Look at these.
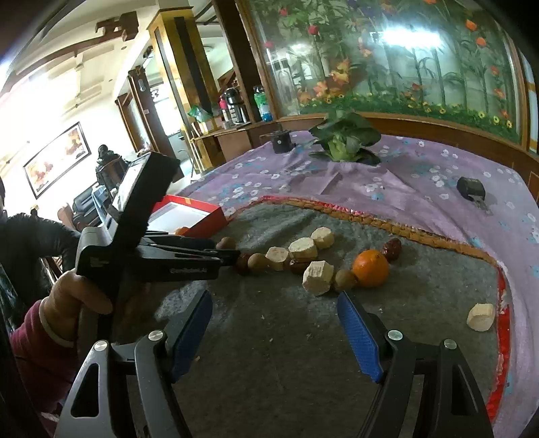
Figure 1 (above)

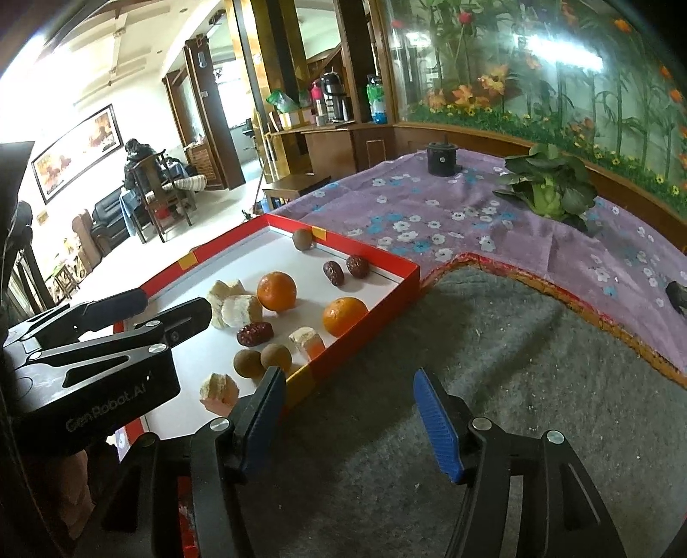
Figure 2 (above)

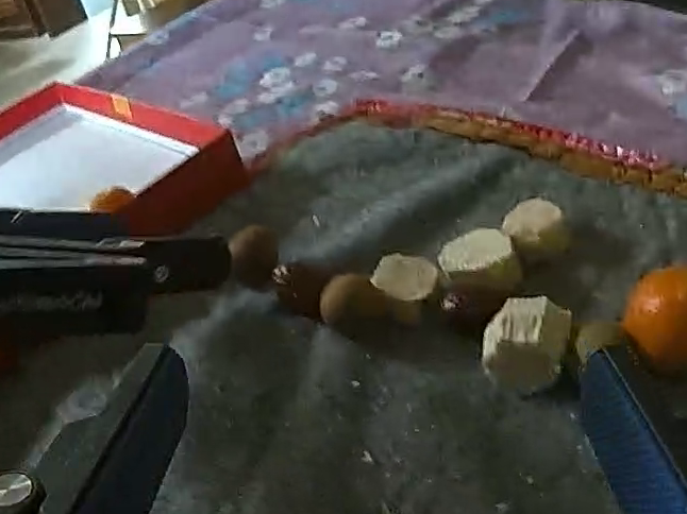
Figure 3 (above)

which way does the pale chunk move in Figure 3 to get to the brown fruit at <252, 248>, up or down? Up.
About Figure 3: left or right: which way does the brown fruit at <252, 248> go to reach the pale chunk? Right.
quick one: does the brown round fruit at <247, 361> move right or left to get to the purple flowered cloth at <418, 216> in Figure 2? Right.
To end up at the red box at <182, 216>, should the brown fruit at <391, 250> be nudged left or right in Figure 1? Left.
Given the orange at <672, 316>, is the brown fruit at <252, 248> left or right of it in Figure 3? Left.
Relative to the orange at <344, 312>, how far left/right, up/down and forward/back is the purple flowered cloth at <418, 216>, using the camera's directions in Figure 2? Right 101 millimetres, up 128 millimetres, forward 157 millimetres.
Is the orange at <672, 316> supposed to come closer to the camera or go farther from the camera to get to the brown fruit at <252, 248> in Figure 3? Farther.
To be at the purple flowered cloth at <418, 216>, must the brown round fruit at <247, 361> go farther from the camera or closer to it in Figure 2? Farther.
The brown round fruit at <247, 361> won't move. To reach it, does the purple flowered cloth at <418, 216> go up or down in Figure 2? Down.
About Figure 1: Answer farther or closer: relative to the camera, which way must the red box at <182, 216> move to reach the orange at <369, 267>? Closer.
